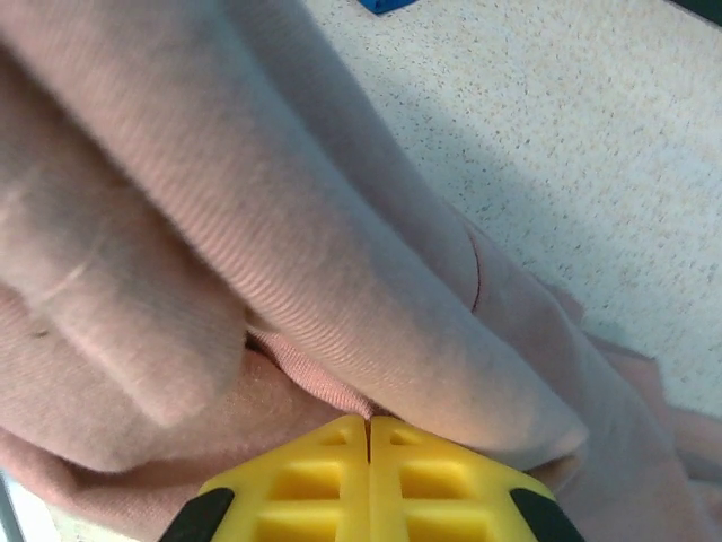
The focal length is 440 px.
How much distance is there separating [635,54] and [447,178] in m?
0.25

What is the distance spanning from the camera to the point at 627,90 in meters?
0.41

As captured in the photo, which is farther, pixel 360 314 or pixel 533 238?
pixel 533 238

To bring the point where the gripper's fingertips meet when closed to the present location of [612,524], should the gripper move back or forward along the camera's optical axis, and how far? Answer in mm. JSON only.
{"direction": "forward", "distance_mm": 107}

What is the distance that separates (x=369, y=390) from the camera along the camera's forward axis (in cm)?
7.6

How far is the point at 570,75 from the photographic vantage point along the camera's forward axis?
41.6 cm

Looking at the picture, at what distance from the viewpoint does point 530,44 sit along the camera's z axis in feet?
1.43

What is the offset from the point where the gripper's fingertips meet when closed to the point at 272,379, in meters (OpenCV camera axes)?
(-0.020, -0.013, 0.000)

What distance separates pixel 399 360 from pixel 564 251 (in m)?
0.30

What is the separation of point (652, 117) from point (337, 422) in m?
0.44

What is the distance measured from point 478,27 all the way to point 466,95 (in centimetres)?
10.2

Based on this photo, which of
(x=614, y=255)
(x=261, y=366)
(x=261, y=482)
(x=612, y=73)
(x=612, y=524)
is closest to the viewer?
(x=261, y=482)

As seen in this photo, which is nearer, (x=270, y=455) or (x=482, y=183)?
(x=270, y=455)

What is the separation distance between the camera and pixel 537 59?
42.6cm

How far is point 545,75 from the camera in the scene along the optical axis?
416 millimetres

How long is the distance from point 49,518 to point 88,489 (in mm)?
222

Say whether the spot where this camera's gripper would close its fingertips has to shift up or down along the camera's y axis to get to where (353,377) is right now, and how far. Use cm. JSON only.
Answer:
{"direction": "up", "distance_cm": 1.8}

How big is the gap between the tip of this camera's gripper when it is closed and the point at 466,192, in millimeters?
293

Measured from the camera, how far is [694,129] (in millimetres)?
383

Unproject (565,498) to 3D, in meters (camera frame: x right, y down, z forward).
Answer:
(0.092, 0.101, 0.197)

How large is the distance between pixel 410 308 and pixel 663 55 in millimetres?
507

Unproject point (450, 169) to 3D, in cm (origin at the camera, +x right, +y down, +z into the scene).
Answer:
(7.3, -8.7, 36.6)

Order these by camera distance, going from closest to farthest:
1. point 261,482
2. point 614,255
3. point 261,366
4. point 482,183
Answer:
point 261,482, point 261,366, point 614,255, point 482,183

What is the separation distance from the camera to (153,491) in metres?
0.10

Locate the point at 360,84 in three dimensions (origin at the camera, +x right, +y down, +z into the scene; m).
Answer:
(-0.002, -0.180, 0.415)

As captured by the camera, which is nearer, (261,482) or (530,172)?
(261,482)

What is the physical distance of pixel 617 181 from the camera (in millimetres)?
358
